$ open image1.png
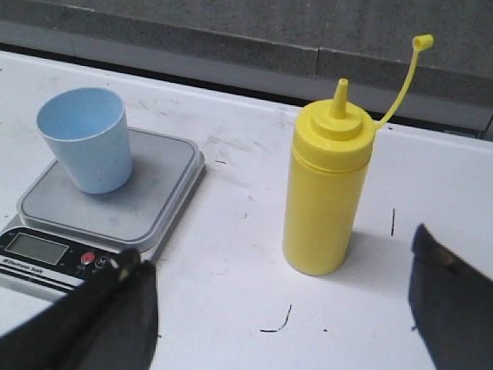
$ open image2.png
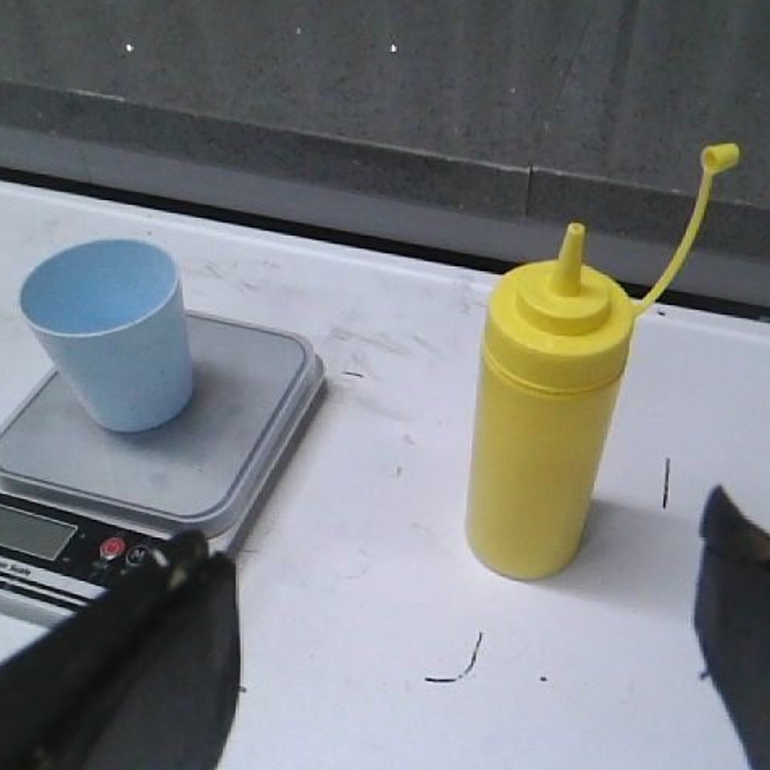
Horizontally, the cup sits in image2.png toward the left.
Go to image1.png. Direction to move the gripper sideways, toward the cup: left.
